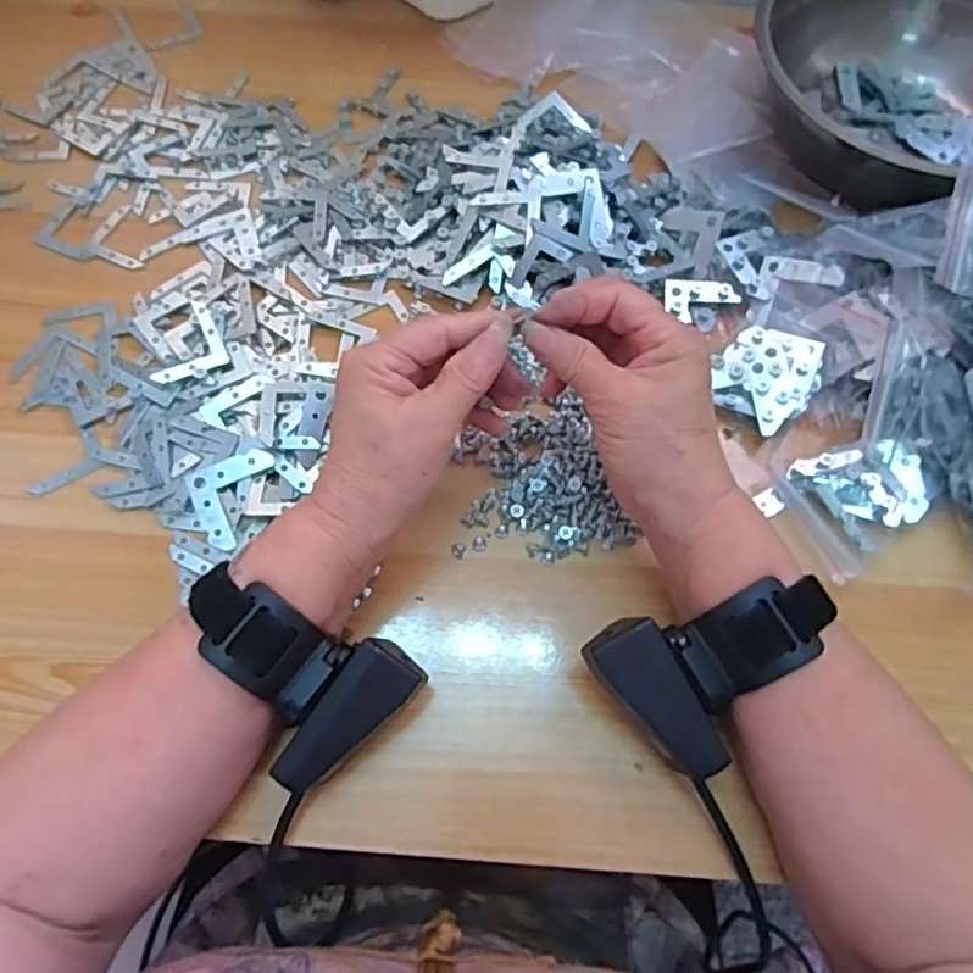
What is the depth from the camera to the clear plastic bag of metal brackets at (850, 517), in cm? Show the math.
Edges: (806, 529), (920, 456)
Real span across the line of sight ≈ 7.0 cm
Span in the image = √((920 - 806)² + (529 - 456)²) = 135 px
Focal length ≈ 700 px
Depth = focal length · real span / span in the image = 700 · 7.0 / 135 = 36.3 cm
